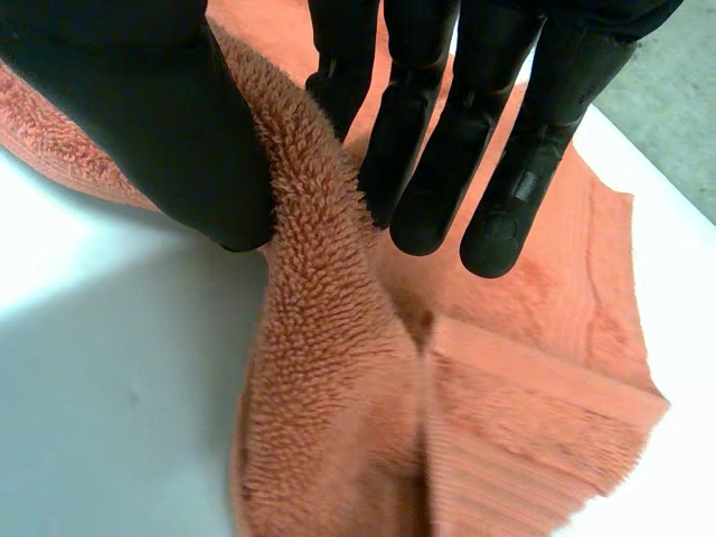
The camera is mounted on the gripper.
| range to pixel column 640, row 279 | 0.329 meters. |
| viewer distance to pixel column 93, row 205 | 0.142 meters. |
| depth of pixel column 145, row 460 | 0.112 meters. |
| pixel column 639, row 118 depth value | 0.557 meters. |
| measured distance pixel column 93, row 205 to pixel column 640, row 279 | 0.355 meters. |
| sensor-to-pixel column 76, row 423 distance | 0.109 meters. |
